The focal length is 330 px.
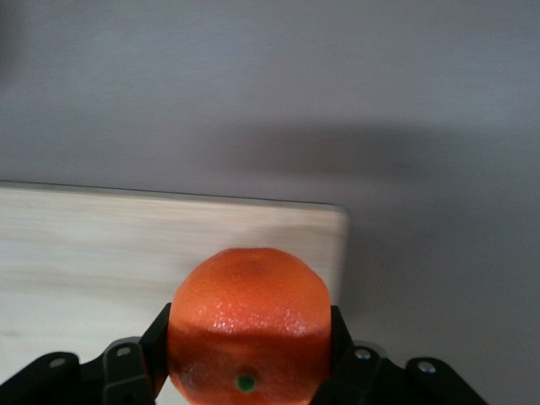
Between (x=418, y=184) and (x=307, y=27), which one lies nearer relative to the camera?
(x=307, y=27)

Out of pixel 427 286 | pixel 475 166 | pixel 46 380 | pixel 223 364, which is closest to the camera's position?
pixel 46 380

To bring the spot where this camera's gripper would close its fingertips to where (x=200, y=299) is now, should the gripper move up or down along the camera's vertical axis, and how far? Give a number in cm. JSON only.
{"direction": "up", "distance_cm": 2.6}

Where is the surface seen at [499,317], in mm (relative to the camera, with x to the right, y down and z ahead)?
(165, 81, 237)

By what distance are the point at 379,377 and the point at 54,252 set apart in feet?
0.68

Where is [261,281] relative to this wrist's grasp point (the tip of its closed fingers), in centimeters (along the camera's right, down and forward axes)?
(0.6, -3.3, -3.8)

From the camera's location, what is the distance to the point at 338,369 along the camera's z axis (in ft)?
0.33

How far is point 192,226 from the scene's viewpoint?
0.20 m

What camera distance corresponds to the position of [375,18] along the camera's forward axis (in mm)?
183

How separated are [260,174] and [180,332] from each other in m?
0.11

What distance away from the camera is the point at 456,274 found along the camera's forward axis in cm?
22.7

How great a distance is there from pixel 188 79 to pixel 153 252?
11.0 centimetres

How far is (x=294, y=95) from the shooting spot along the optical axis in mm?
195

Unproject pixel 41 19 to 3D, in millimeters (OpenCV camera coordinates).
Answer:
(-131, -106, 185)

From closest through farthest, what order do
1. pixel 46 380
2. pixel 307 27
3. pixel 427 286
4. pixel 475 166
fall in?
pixel 46 380
pixel 307 27
pixel 475 166
pixel 427 286

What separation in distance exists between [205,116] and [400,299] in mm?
183

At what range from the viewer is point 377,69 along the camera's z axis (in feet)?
0.62

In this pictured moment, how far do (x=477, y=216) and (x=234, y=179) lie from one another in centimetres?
16.3

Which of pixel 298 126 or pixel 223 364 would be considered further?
pixel 298 126

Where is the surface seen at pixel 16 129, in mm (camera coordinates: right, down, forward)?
(-160, -48, 202)

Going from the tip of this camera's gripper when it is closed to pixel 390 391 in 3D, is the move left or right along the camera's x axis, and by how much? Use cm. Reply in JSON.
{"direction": "right", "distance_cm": 4.8}

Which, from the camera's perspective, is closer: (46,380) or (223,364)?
(46,380)

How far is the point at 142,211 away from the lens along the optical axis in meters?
0.20

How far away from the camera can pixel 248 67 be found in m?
0.19

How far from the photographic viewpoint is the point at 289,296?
12.5 centimetres

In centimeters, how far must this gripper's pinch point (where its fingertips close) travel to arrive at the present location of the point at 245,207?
7.2

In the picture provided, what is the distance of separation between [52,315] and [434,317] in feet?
0.89
